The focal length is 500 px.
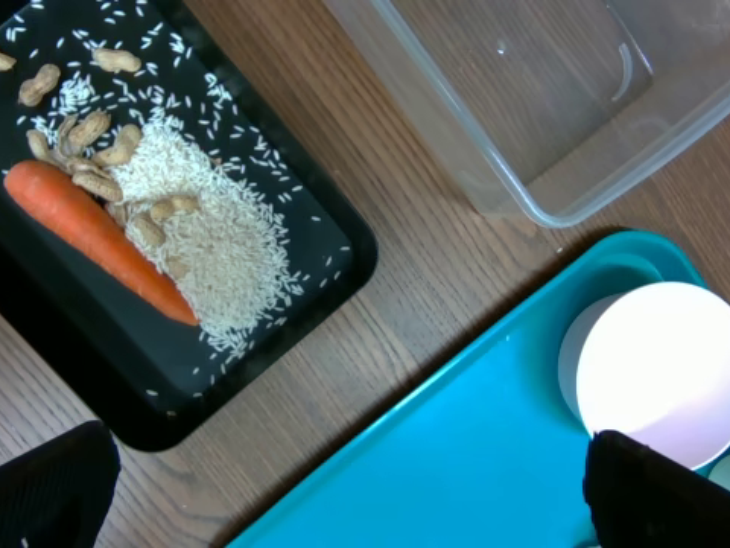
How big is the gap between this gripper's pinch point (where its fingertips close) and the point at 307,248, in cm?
23.1

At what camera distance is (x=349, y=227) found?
318mm

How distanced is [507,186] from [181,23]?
0.221 metres

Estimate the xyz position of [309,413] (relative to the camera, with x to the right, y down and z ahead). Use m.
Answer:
(-0.037, 0.093, 0.327)

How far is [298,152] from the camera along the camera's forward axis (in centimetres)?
30.7

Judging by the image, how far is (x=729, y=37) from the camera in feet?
0.930

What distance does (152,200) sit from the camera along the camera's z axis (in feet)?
0.968

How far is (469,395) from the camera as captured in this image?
0.336 metres

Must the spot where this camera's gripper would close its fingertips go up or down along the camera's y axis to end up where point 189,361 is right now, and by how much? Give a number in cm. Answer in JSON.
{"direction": "down", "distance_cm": 2.2}

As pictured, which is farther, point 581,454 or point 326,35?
point 581,454

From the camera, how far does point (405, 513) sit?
0.335 m

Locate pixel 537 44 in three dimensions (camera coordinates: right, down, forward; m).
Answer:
(0.116, -0.154, 0.333)

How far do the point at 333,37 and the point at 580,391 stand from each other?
0.878ft

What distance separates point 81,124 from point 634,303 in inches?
14.00

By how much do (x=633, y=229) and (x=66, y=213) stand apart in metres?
0.366

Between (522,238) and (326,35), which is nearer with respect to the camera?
(326,35)

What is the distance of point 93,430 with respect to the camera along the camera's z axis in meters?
0.087

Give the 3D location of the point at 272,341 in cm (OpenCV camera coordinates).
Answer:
(-5.9, 4.4, 31.7)

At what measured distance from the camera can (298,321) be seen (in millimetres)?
319

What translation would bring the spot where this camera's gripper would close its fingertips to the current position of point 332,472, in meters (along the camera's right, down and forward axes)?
(-0.018, 0.097, 0.229)

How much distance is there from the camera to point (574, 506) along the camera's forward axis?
35.0cm

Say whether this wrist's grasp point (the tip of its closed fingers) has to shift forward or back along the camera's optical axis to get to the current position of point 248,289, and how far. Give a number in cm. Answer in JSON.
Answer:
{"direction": "forward", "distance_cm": 21.5}

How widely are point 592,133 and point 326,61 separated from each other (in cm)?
18.7

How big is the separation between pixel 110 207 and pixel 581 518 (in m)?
0.378
